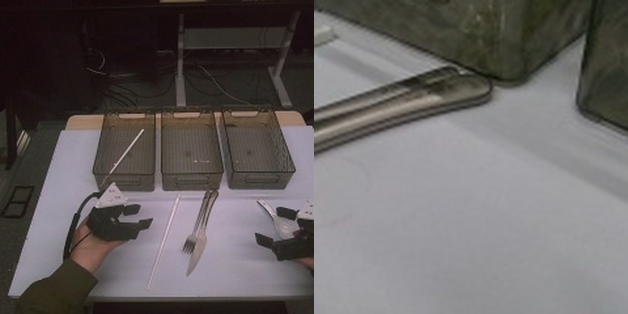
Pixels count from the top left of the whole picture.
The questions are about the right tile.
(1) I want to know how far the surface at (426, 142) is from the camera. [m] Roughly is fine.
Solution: 0.22 meters
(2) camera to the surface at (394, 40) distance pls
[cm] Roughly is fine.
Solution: 28 centimeters
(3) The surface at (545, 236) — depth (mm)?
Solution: 184 millimeters
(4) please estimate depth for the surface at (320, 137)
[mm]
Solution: 223 millimeters
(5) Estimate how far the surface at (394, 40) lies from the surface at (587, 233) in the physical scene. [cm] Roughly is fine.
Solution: 15 centimeters
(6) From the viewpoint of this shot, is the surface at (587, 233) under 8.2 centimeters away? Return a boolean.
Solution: False
